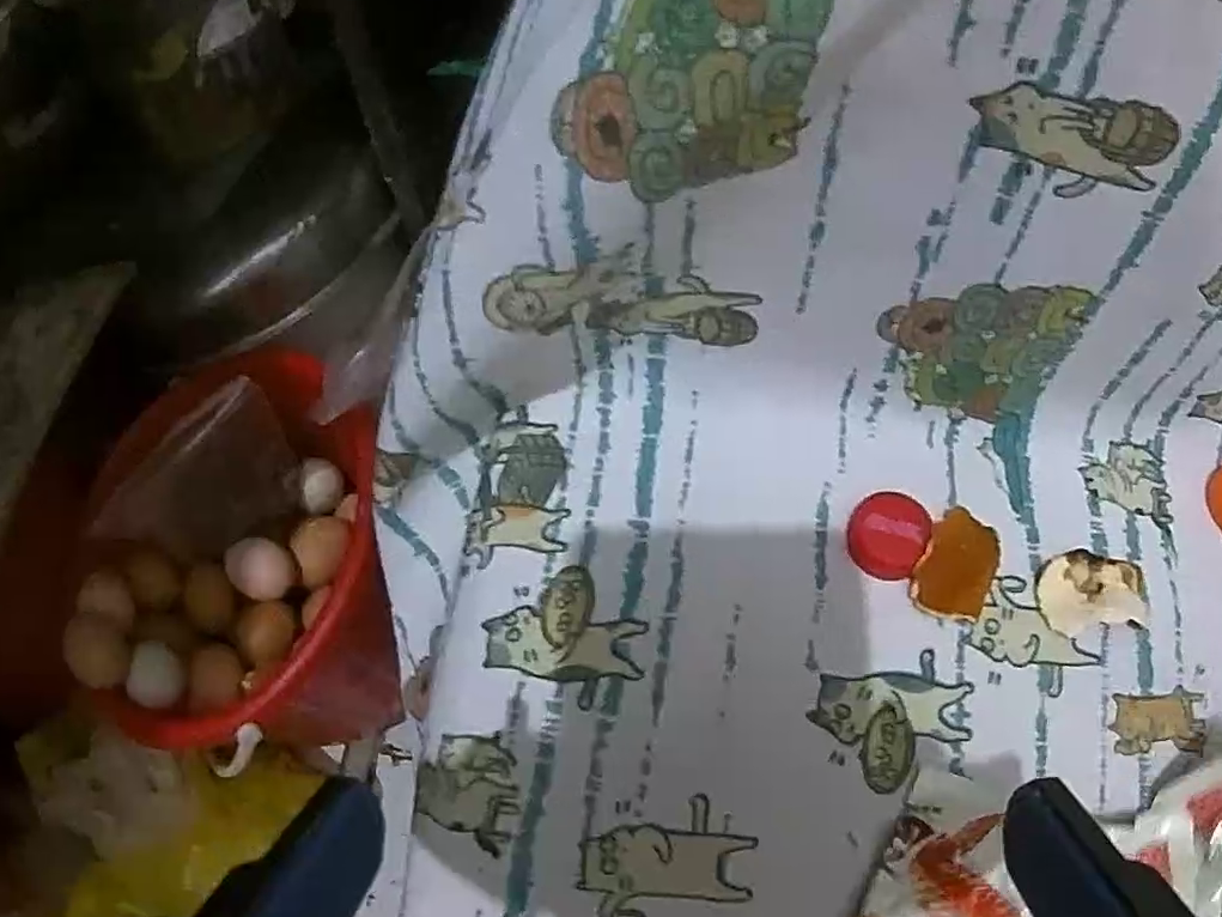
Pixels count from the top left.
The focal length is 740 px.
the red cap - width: 27 millimeters
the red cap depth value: 236 millimeters
